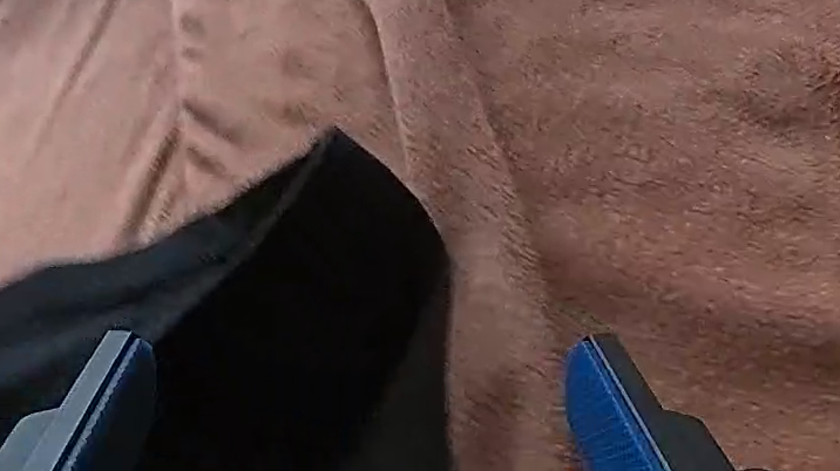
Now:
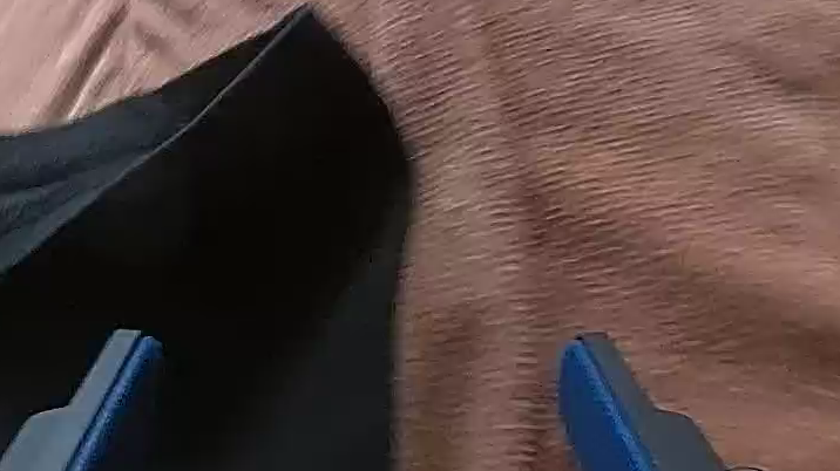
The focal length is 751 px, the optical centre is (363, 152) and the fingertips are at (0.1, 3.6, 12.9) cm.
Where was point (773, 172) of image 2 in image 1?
[770, 206]
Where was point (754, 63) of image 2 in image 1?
[744, 106]
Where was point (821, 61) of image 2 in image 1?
[806, 92]
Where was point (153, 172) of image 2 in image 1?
[226, 287]
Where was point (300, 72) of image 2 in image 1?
[338, 187]
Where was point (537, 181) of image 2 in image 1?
[557, 250]
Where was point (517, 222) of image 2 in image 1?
[543, 289]
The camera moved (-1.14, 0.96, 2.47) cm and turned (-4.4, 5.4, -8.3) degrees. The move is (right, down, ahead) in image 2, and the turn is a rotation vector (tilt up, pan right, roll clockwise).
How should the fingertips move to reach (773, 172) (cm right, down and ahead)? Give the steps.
In image 1: (770, 206)
Lens distortion: large, but it has little effect on this depth
Without the rotation = (770, 206) rotated by (4.4, -5.4, 8.3) degrees = (674, 198)
Parallax in x = 674 - 773 = -99 px
Pixels from centre = 674 - 363 = 311 px
Depth = (focal length × move right - pixels from centre × move ahead) / parallax = (751 × (-1.14) - 311 × 2.47) / (-99) = (-856.14 - 768.17) / (-99) = -1624.31 / (-99) = 16.4 cm
Right of the camera ≈ 10.0 cm
Down from the camera ≈ 0.5 cm
From the fingertips = (right, down, depth) - fingertips = (10.0, 0.5, 16.4) - (0.1, 3.6, 12.9) = (9.9, -3.1, 3.5) cm
Would closing now pinch that exact spot? no
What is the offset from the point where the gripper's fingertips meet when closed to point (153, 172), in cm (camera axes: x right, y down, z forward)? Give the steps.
In image 1: (226, 287)
Lens distortion: small
Without the rotation = (226, 287) rotated by (4.4, -5.4, 8.3) degrees = (139, 204)
Parallax in y = 204 - 172 = 32 px
Pixels from centre = 204 - 152 = 52 px
Depth = (focal length × move down - pixels from centre × move ahead) / parallax = (751 × 0.96 - 52 × 2.47) / 32 = (720.96 - 128.44) / 32 = 592.52 / 32 = 18.5 cm
Right of the camera = (x - centre x) × depth / focal length = (153 - 363) × 18.5 / 751 = -5.2 cm
Down from the camera = (y - centre y) × depth / focal length = (172 - 152) × 18.5 / 751 = 0.5 cm
From the fingertips = (right, down, depth) - fingertips = (-5.2, 0.5, 18.5) - (0.1, 3.6, 12.9) = (-5.3, -3.1, 5.6) cm
Would closing now pinch that exact spot? no
